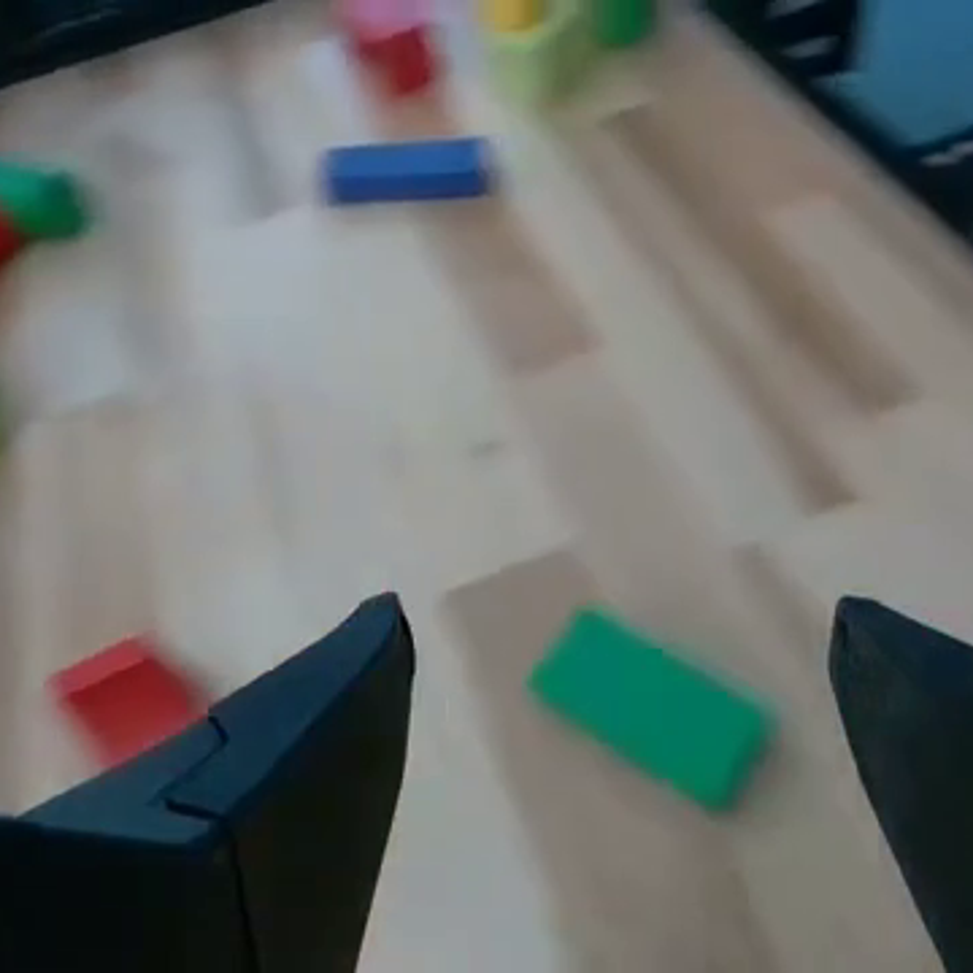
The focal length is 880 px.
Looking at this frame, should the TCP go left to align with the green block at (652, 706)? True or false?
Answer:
false
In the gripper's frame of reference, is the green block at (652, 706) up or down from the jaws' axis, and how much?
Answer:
down: 76 mm
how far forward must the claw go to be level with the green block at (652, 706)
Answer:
about 102 mm
